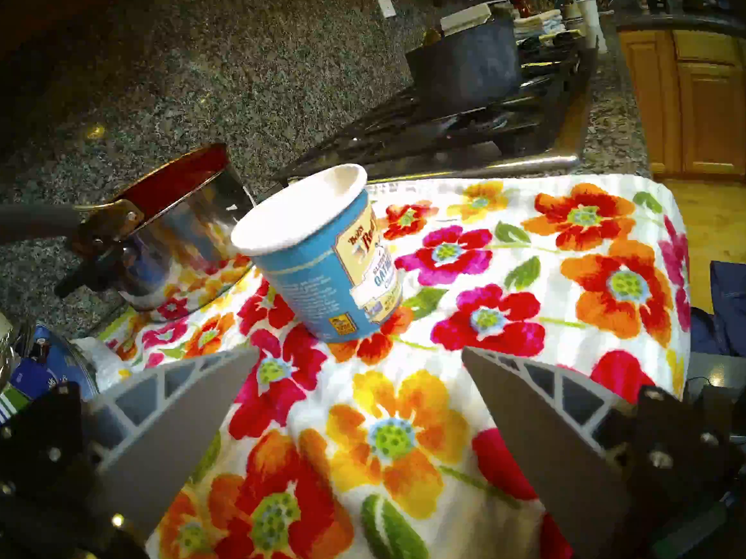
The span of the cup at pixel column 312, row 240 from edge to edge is 7 centimeters.
